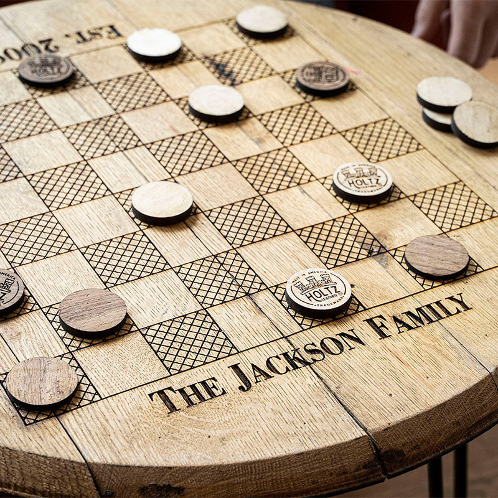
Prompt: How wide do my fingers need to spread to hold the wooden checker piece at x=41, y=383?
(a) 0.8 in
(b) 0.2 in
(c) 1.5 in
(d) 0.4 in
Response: c

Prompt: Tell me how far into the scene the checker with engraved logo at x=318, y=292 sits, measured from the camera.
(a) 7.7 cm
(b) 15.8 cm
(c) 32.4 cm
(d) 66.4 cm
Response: d

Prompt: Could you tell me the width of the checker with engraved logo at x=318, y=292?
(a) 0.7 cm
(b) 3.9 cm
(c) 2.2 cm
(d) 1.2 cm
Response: b

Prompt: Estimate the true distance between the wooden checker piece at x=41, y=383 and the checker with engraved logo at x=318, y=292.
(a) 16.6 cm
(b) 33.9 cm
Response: a

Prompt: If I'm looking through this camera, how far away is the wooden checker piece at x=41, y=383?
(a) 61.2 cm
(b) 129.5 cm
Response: a

